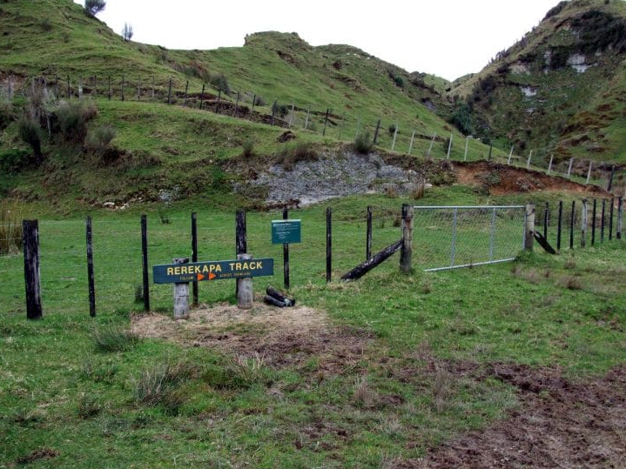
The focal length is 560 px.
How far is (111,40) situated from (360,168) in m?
41.2

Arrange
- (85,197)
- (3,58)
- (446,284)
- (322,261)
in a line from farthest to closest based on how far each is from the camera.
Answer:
(3,58)
(85,197)
(322,261)
(446,284)

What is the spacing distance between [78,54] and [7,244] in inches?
1568

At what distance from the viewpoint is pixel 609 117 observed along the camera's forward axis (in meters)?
72.2

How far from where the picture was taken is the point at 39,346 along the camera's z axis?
25.4 feet

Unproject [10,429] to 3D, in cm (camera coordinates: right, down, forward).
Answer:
(-286, 184, 526)

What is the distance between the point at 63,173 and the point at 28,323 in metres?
27.4

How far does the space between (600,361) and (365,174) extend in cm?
2673

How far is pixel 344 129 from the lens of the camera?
5242cm

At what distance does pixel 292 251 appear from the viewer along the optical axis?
17.7m

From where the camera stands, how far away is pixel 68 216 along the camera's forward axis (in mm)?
29340

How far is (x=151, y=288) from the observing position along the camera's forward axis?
12.4 metres

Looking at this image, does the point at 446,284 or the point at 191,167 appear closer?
the point at 446,284

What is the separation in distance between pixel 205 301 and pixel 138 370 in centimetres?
383

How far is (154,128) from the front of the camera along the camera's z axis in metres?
36.9

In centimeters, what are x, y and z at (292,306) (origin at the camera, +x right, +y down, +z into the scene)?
(-39, 135, 1040)

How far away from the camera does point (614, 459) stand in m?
4.93

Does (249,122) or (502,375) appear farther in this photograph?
(249,122)

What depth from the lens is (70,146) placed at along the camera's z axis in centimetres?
3602

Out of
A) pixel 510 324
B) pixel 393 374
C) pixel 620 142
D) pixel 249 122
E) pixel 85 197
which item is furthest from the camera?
pixel 620 142

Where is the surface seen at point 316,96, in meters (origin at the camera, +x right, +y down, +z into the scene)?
(0.40, -15.99, 64.67)

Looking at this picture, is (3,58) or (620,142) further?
(620,142)

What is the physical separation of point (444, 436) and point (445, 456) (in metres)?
0.42
